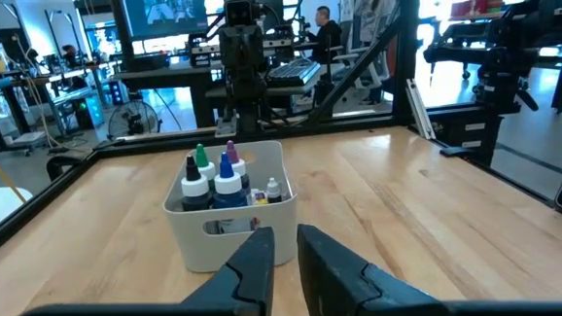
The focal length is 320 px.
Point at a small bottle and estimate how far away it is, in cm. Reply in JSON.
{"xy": [197, 198], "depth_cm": 32.1}
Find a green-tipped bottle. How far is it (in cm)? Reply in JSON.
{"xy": [206, 165], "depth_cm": 35.3}
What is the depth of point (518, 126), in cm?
278.5
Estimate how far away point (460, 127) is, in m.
0.754
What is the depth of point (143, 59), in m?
1.202
